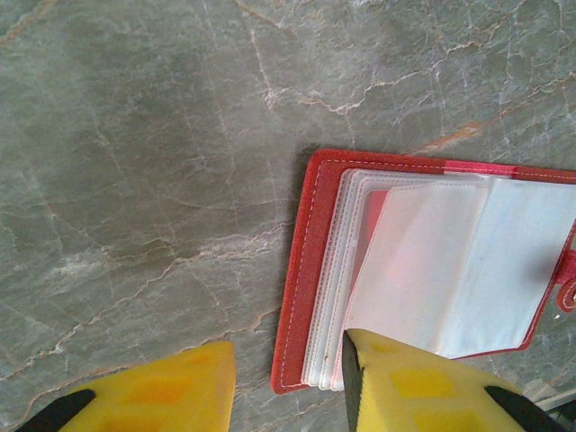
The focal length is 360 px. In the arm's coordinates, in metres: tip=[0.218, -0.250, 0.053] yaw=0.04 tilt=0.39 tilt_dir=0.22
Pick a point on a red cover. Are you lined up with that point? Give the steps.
Red cover: at (328, 164)
Going straight down, the gripper lands at: (245, 272)
Error right in the picture: about 0.029 m
Error up in the picture: about 0.039 m
Picture right, in the arm's axes = (cos(yaw), sin(yaw)) = (cos(0.04), sin(0.04)) = (0.999, 0.040)
Picture up, in the arm's axes = (-sin(yaw), cos(yaw)) = (-0.040, 0.999)
Move = error right * picture right + error up * picture up = 0.029 * (0.999, 0.040) + 0.039 * (-0.040, 0.999) = (0.027, 0.040) m
Goal = tip + move = (0.218, -0.250) + (0.027, 0.040) = (0.245, -0.210) m
Length of the move = sqrt(0.027^2 + 0.040^2) = 0.048 m
Lined up (within 0.02 m)? 0.048 >= 0.02, so no
